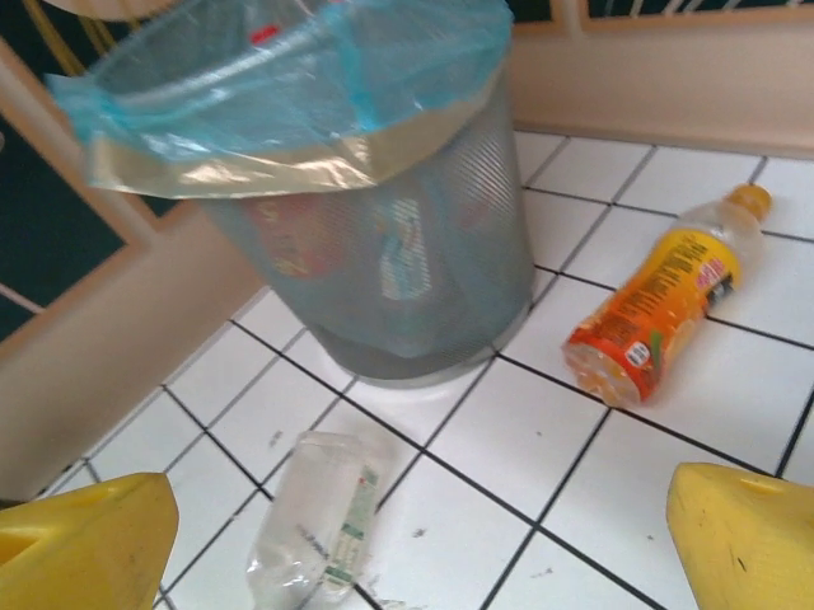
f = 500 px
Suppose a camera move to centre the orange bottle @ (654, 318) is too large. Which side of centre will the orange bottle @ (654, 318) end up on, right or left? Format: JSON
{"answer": "left"}
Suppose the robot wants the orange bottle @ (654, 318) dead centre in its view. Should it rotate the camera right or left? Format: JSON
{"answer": "right"}
